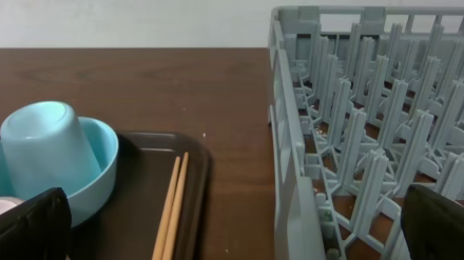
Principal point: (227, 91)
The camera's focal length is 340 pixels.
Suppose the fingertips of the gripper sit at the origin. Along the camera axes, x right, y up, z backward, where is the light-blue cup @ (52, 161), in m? (-0.137, -0.020, -0.171)
